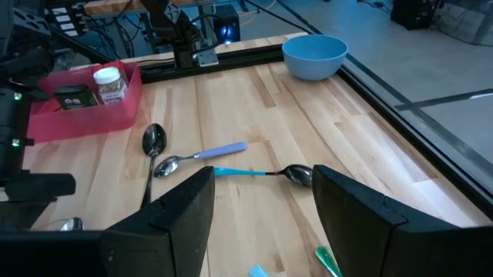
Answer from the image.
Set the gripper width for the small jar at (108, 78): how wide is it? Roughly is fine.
Approximately 5cm
